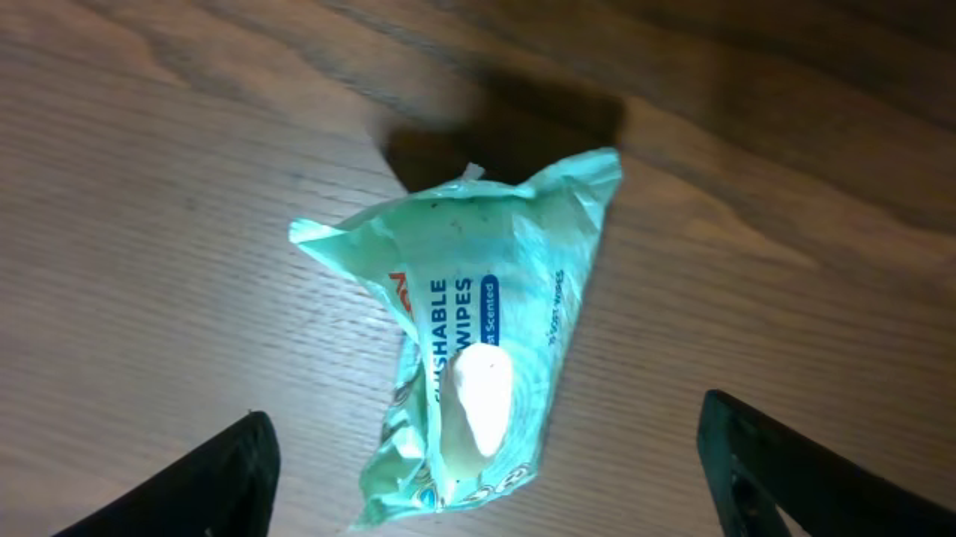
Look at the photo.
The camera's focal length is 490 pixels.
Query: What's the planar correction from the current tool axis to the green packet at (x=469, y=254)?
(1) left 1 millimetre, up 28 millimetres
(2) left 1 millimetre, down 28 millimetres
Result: 1
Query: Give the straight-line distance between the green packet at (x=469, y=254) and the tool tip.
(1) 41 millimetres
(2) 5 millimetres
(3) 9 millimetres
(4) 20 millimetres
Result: 1
